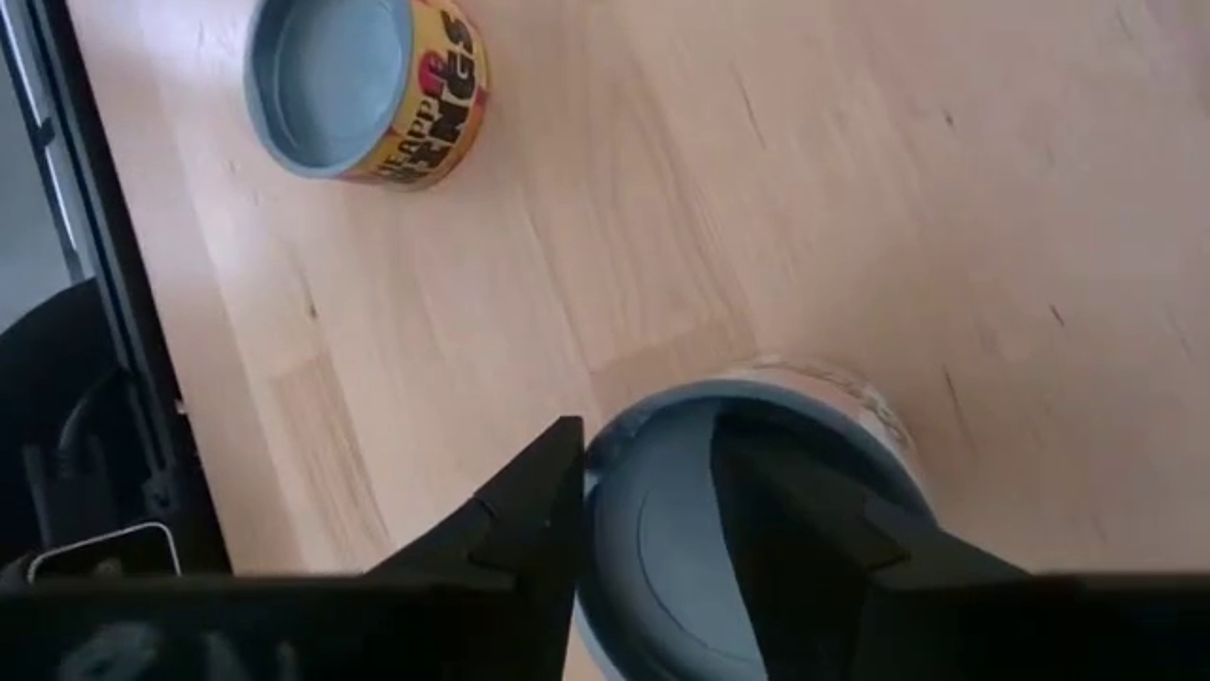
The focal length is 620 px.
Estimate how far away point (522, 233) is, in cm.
17.8
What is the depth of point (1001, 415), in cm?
12.9
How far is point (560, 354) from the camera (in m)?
0.175
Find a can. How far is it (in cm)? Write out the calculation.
Position in the image: (367, 67)
Edge pixels: (246, 94), (486, 94)
Span in the image = 486 − 246 = 240 px
Physical span ≈ 6.9 cm
Depth = focal length × physical span / span in the image = 620 × 6.9 / 240 = 17.8 cm
